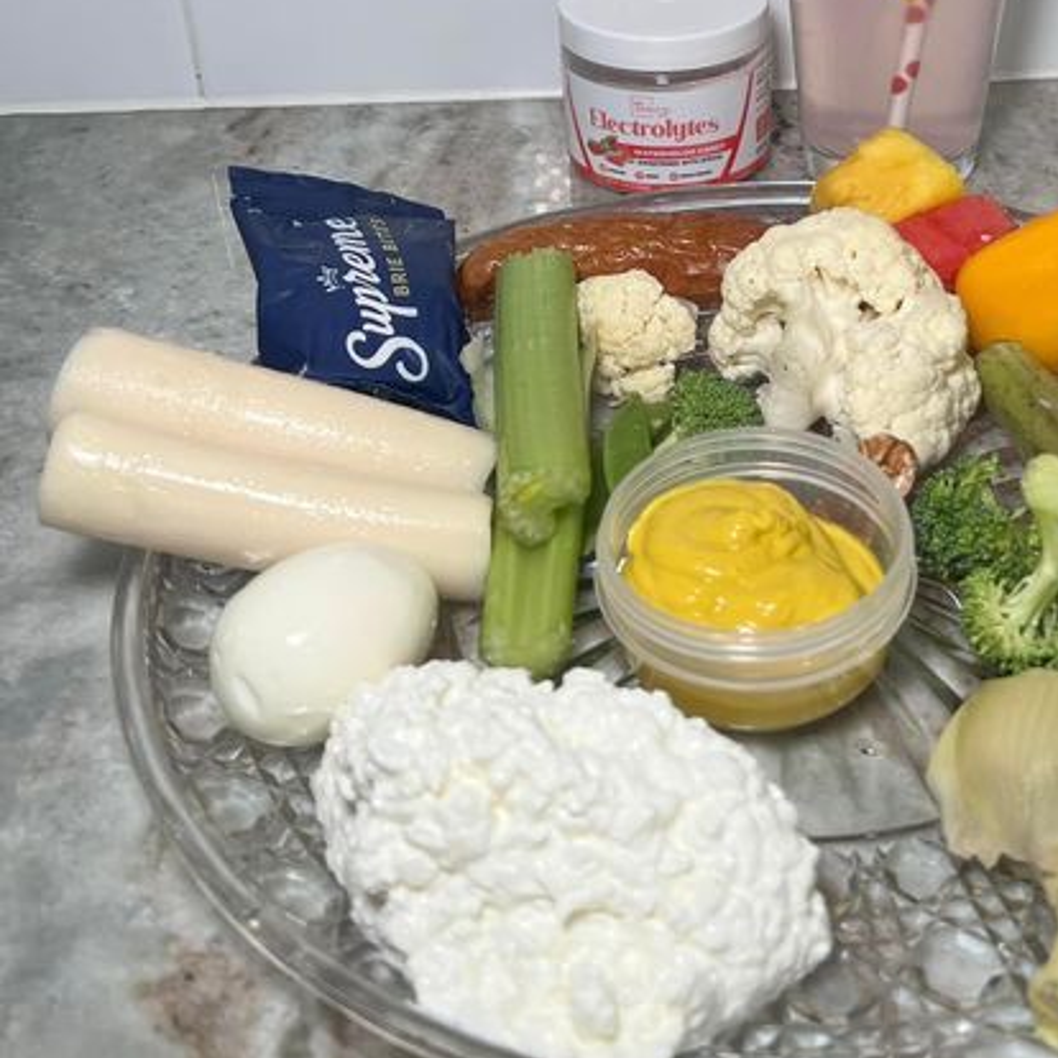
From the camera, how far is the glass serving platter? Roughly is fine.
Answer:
about 21 in
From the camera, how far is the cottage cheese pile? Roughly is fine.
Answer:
about 19 in
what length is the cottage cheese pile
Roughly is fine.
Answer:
about 4 in
